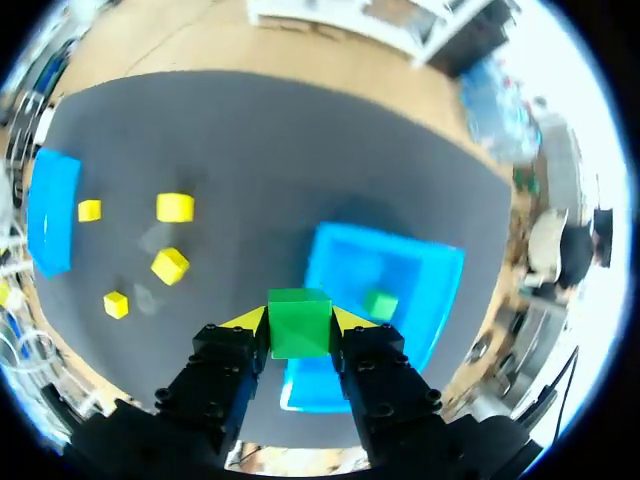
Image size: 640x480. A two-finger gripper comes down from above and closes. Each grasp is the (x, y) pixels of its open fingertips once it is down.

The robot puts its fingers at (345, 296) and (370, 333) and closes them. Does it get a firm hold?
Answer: No

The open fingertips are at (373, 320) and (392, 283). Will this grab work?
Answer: Yes

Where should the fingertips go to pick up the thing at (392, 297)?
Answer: [[362, 280], [391, 319]]

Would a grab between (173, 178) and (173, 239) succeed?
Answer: Yes

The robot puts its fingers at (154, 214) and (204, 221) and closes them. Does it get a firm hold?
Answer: Yes

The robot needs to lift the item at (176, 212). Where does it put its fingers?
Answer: [[156, 219], [205, 199]]

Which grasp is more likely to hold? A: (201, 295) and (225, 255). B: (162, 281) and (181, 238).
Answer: B

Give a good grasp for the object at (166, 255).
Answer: [[159, 250], [190, 279]]

